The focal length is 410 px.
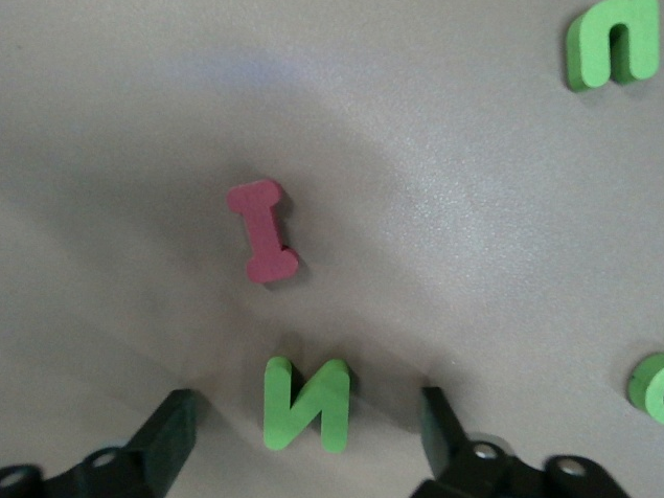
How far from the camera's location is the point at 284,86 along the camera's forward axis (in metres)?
0.129

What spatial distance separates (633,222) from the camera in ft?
0.443

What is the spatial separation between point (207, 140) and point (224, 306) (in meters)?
0.056

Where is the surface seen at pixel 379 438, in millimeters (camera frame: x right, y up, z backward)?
(17, -70, -148)

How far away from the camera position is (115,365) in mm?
143

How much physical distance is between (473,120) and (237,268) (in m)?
0.092

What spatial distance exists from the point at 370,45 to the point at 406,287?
7.9 cm

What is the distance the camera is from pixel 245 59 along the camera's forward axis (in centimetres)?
12.7

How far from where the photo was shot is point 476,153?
13.2cm

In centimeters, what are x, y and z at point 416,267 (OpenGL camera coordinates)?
(2.9, -0.6, -13.8)

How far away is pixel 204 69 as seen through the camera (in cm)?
12.8

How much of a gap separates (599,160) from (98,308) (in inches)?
6.96

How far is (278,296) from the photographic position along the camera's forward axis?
0.139m

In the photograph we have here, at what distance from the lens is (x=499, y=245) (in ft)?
0.447

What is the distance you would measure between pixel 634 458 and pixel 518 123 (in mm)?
131

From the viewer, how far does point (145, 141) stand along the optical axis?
13.1cm

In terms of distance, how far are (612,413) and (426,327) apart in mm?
77

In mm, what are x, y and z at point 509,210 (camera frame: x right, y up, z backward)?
(59, 13, -135)
